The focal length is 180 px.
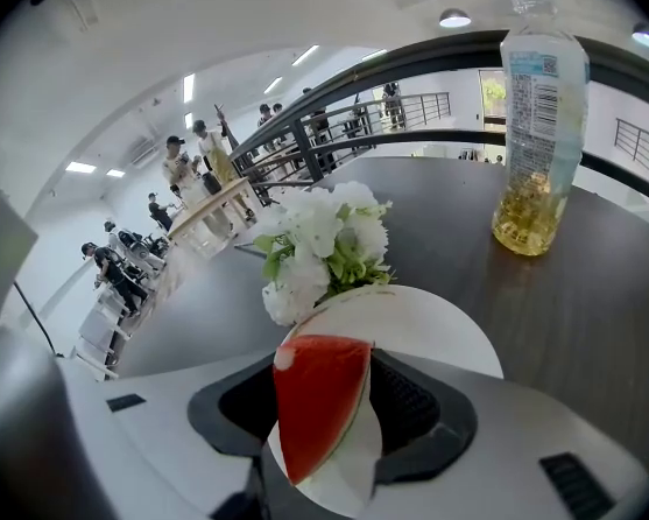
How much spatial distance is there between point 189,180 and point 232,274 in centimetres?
252.1

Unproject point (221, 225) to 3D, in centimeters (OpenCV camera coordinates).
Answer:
(-153.2, -52.2, 242.1)

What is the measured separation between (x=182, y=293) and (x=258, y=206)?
142.0 centimetres

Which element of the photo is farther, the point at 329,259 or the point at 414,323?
the point at 329,259

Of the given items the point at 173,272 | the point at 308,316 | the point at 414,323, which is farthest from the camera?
the point at 173,272

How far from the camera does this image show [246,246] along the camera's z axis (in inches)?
12.52

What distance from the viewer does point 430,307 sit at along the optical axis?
110mm

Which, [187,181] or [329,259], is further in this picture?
[187,181]

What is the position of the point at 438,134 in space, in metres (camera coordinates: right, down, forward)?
(0.299, -0.335, 0.363)

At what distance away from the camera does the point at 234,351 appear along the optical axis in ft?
0.502

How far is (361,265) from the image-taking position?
0.138 metres

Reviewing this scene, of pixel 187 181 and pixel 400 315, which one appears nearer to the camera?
pixel 400 315

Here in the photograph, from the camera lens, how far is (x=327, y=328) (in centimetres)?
12.9

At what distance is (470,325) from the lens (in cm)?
8.9

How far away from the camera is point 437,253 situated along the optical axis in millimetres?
153

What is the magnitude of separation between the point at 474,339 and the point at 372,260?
0.099m

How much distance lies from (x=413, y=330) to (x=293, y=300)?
91 millimetres

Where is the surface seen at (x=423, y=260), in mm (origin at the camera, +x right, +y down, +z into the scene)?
(94, 0, 154)

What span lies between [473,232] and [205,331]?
33.4 cm

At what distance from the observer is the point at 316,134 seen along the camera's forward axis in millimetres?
2386

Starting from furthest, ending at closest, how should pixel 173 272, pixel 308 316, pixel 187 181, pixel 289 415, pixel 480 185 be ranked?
pixel 173 272 → pixel 187 181 → pixel 480 185 → pixel 308 316 → pixel 289 415

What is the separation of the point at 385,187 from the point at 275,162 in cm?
108.7

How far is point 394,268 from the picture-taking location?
0.160 m
